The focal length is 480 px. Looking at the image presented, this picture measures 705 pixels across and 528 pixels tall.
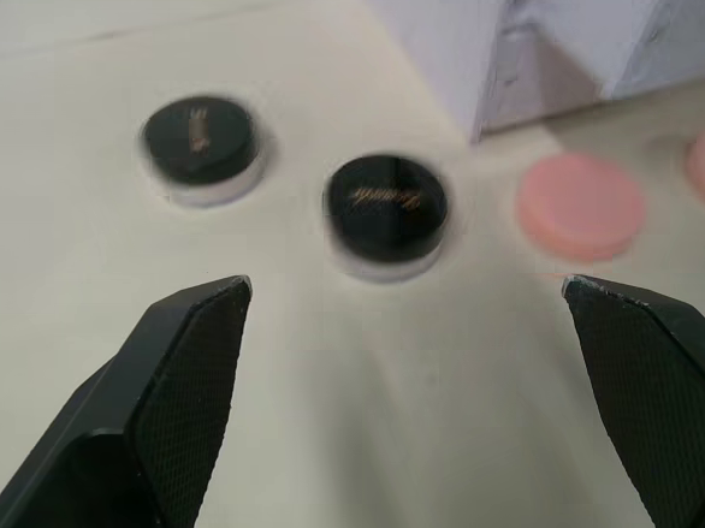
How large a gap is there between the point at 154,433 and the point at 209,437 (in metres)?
0.017

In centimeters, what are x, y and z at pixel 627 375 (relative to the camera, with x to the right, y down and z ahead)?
(4.6, 1.9, 7.8)

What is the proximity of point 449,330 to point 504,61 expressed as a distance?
12.4cm

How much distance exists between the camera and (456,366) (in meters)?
0.171

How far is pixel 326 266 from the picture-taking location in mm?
198

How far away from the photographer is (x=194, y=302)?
78 mm

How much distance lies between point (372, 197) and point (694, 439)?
0.141 m

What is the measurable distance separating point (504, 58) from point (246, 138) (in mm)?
123

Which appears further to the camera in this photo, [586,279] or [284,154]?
[284,154]

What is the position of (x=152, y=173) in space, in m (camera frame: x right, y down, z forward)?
(-0.094, -0.042, 0.221)

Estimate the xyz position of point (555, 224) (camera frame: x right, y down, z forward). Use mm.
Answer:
(85, -17, 195)

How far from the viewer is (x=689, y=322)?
0.232 feet

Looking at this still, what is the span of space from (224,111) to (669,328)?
0.210 meters

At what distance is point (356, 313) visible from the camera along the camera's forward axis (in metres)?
0.186

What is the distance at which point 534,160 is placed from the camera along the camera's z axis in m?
0.231

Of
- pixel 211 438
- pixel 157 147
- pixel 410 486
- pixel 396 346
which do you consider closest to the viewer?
pixel 211 438

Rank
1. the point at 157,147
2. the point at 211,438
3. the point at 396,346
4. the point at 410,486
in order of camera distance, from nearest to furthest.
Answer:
the point at 211,438, the point at 410,486, the point at 396,346, the point at 157,147

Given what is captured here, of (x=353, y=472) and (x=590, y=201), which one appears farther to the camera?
(x=590, y=201)

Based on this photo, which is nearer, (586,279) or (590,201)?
(586,279)

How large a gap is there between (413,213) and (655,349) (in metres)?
0.123

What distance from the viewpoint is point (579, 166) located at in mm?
213

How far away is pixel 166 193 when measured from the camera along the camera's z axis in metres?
0.222

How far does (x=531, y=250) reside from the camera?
20.0cm
